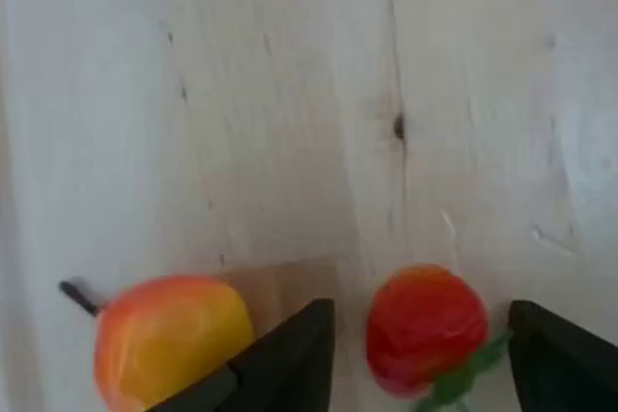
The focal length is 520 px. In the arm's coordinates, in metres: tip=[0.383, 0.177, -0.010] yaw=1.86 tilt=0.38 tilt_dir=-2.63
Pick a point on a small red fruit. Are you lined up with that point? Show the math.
Small red fruit: pixel (424, 328)
Going straight down, the gripper lands at: (423, 319)
Error right in the picture ≈ 0.000 m
Error up in the picture ≈ -0.001 m
Picture right, in the arm's axes = (cos(yaw), sin(yaw)) = (cos(1.86), sin(1.86)) = (-0.285, 0.958)
Picture up, in the arm's axes = (-sin(yaw), cos(yaw)) = (-0.958, -0.285)
Move = error right × picture right + error up × picture up = 0.000 × (-0.285, 0.958) + (-0.001) × (-0.958, -0.285) = (0.001, 0.000) m
Target = tip + move = (0.383, 0.177) + (0.001, 0.000) = (0.384, 0.177) m
Distance to move = √(0.001² + 0.000²) = 0.001 m
Lined up (within 0.02 m)? 0.001 < 0.02, so yes
